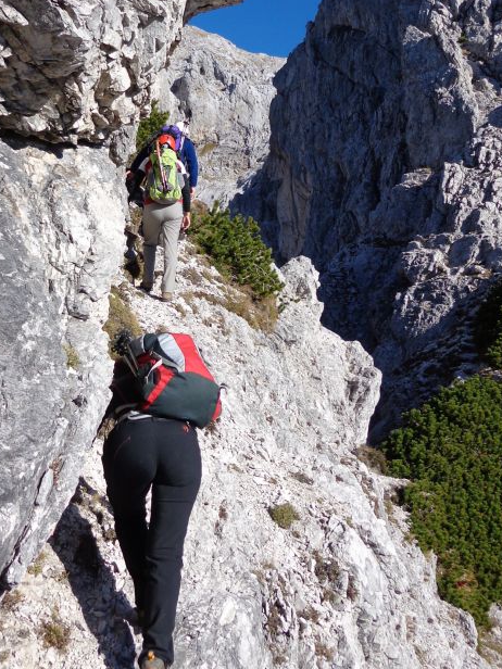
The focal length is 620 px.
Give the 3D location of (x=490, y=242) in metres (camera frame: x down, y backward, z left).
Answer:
(-3.46, -22.71, -9.00)

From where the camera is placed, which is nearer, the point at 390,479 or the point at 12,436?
the point at 12,436

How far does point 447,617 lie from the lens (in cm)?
1034

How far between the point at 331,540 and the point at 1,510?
478 centimetres

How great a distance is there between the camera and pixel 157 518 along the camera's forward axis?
210 inches

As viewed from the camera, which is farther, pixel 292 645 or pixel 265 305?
pixel 265 305

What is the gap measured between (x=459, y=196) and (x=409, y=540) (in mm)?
17178

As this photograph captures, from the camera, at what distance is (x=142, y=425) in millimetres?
5348

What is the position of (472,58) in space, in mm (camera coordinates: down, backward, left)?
(-14115, -29977, -11297)

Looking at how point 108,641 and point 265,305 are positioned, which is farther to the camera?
point 265,305

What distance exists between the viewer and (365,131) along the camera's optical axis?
1670 inches

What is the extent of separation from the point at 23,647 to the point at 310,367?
8.22m

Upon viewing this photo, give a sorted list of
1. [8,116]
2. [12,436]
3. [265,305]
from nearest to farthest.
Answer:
[12,436], [8,116], [265,305]

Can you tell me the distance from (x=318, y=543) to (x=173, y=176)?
5.27 metres

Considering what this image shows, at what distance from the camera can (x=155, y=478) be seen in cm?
533

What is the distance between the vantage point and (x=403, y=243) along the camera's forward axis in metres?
28.3

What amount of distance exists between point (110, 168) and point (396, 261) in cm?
2127

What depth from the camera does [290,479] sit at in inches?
355

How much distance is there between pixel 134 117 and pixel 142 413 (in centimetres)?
432

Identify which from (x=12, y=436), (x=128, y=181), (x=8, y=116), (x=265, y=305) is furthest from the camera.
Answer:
(x=265, y=305)

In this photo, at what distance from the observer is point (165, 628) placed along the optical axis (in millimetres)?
5370

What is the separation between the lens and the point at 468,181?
2489cm

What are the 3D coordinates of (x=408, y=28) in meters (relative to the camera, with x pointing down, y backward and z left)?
(-17.07, -32.75, -8.76)
